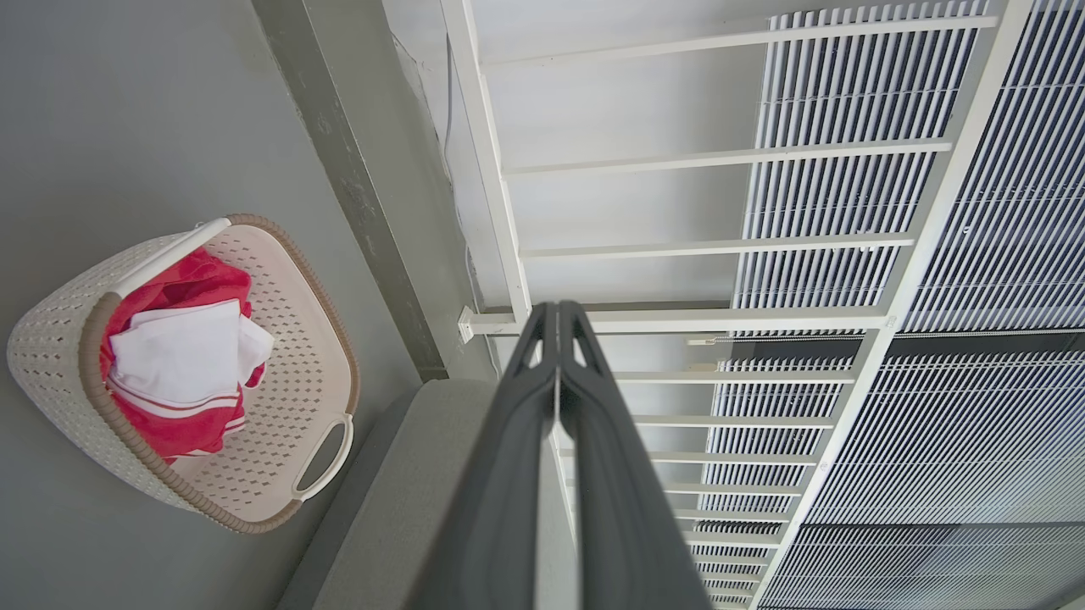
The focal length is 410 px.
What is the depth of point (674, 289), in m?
1.17
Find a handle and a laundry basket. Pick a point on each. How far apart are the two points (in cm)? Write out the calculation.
Handle: pixel (303, 494), depth: about 43.6 cm
Laundry basket: pixel (235, 484), depth: about 43.2 cm
Offset across the image: about 7.4 cm
Depth offset = 43.6 - 43.2 = 0.4 cm
Total distance = sqrt(offset across the image^2 + depth offset^2) = sqrt(7.4^2 + 0.4^2) = 7.4 cm
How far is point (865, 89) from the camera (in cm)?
69.4
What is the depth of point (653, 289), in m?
1.19
